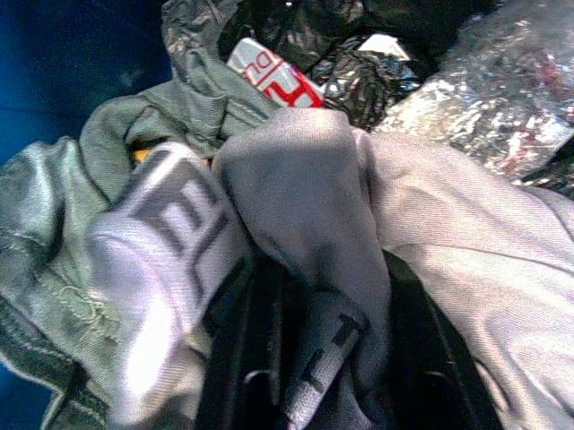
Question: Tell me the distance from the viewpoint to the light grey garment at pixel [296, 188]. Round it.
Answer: 10 cm

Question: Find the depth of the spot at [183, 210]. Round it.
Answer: 8 cm

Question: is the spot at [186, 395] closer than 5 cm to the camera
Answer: no

